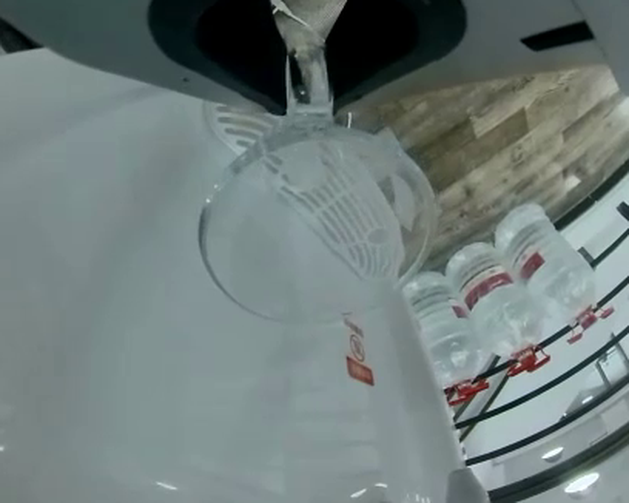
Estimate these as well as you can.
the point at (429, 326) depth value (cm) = 87
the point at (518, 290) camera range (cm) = 70
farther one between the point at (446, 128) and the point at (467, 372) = point at (467, 372)
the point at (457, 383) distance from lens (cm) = 73
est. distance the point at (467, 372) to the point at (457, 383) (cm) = 6
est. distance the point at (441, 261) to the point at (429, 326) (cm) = 28
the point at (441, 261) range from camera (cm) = 95
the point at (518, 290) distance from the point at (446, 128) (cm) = 64
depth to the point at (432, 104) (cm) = 50
